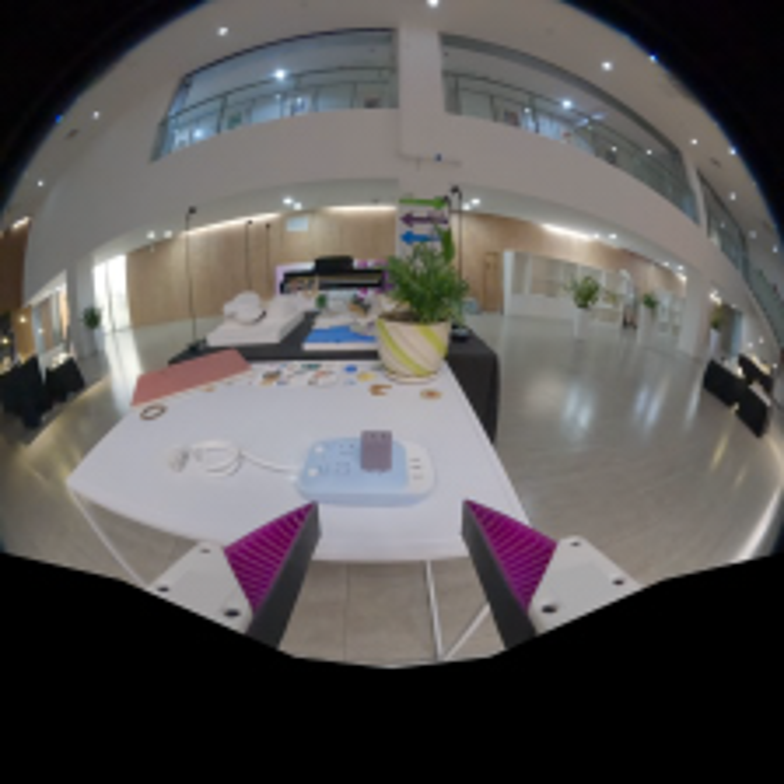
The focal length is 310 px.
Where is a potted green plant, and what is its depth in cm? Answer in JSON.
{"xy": [425, 292], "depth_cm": 61.0}
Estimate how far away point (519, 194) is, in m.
3.198
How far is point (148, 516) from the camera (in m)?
0.297
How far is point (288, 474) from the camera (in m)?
0.421
